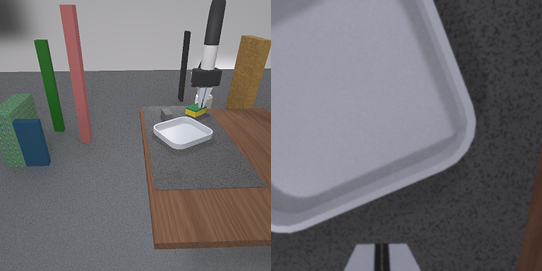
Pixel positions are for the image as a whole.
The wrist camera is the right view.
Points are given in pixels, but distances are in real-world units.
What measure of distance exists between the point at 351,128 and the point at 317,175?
0.051 metres

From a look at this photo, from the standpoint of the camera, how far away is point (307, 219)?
0.686 feet

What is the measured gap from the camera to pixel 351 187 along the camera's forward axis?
226 millimetres

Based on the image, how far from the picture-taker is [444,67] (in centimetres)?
20.2

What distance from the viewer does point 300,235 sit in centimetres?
23.6

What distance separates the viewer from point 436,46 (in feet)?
0.654

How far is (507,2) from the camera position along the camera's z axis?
0.677 ft

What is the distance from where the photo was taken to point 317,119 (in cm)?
20.9

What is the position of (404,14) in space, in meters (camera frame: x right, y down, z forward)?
(-0.002, -0.090, 0.197)

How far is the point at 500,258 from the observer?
261 mm

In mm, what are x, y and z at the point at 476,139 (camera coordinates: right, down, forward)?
(58, 4, 230)

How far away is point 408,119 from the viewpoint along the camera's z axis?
217 millimetres

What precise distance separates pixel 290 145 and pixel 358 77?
8.0cm

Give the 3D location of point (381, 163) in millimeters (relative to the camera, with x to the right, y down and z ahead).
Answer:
(-21, 23, 223)
